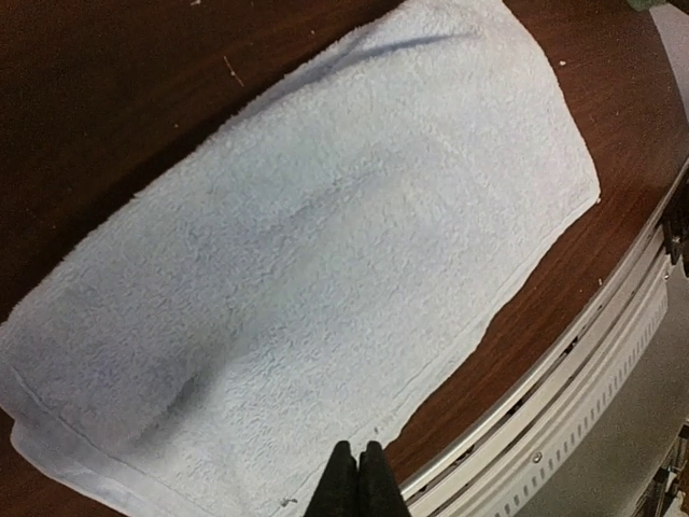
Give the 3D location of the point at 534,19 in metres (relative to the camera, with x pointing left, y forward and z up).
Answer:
(-0.142, 0.213, 0.195)

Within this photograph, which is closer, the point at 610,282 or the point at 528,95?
the point at 528,95

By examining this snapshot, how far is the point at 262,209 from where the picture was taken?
0.133 meters

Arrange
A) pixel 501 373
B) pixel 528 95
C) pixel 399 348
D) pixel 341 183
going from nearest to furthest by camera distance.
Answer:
pixel 341 183
pixel 399 348
pixel 528 95
pixel 501 373

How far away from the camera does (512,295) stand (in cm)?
21.3

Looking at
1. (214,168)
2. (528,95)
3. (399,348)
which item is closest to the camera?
(214,168)

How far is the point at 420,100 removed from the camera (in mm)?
156

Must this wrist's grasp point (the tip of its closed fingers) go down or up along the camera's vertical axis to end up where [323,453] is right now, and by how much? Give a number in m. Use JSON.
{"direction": "down", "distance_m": 0.036}

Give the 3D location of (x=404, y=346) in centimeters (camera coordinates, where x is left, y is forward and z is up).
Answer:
(-2.4, 17.1, -3.7)

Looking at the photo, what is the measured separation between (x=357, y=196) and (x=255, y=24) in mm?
99

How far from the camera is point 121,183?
0.128 metres

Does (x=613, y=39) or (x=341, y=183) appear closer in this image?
(x=341, y=183)

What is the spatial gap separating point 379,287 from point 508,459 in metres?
0.187

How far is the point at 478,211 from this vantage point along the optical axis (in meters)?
0.180

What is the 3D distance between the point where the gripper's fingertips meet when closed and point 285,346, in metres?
0.063

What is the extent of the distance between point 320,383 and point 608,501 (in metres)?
0.468

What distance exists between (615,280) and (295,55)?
0.314m

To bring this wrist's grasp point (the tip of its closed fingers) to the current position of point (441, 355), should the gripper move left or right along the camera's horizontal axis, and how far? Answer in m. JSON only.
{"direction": "right", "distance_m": 0.046}

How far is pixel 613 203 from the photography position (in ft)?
0.864

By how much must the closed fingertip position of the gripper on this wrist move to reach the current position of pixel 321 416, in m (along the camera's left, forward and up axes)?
(0.016, 0.063, -0.014)

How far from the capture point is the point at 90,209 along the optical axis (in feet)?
0.405

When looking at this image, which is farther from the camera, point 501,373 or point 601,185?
point 601,185

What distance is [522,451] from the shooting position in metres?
0.238

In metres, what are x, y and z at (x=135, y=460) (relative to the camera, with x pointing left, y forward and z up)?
(0.090, 0.117, -0.079)

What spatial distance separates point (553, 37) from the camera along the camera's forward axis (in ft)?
0.731

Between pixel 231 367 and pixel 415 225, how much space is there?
101mm

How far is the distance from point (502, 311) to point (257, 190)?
0.534 ft
